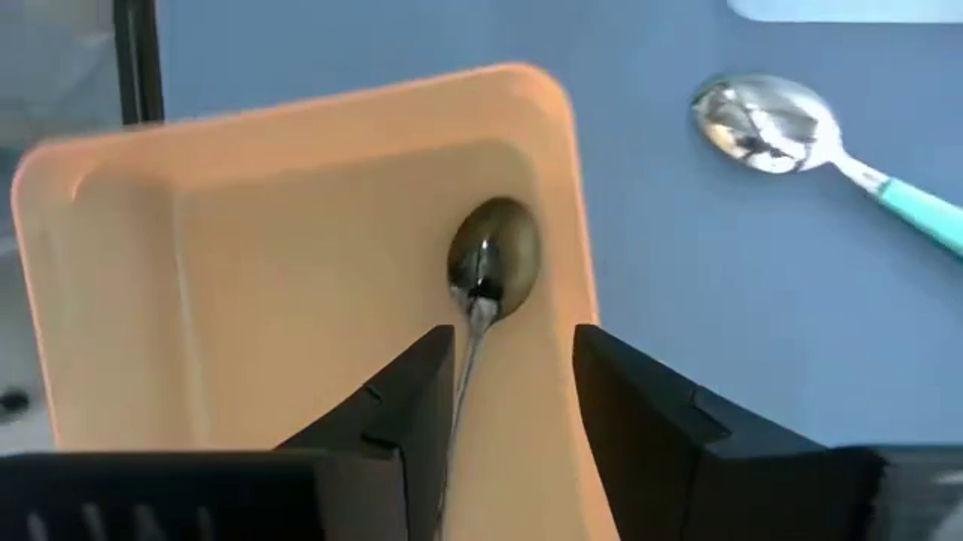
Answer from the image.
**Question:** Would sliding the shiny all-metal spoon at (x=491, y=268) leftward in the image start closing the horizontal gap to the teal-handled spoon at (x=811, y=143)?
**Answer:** no

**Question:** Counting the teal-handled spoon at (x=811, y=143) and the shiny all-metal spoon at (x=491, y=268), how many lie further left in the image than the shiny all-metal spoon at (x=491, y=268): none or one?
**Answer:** none

